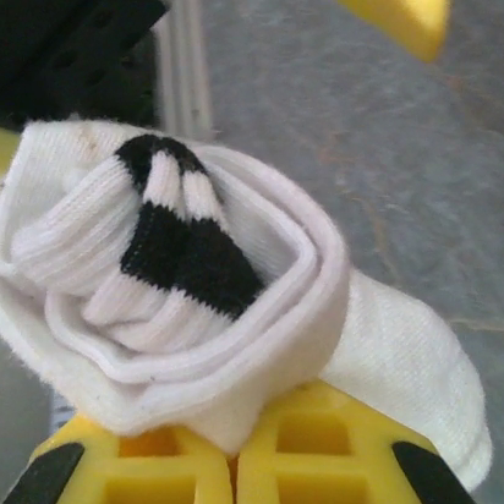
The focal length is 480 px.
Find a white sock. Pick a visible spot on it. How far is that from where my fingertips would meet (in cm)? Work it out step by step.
Where the fingertips would meet: pixel (236, 388), depth ≈ 9.3 cm
White sock: pixel (163, 277), depth ≈ 6.6 cm
Ahead = object depth - fingertip depth = 6.6 - 9.3 = -2.7 cm
Right of the fingertips ≈ -1.0 cm
Down from the fingertips ≈ -2.6 cm
Straight-line distance = √(ahead² + right² + down²) = √((-2.7)² + (-1.0)² + (-2.6)²) = 3.9 cm
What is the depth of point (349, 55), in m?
0.377
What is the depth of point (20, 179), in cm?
7.6
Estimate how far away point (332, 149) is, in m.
0.354
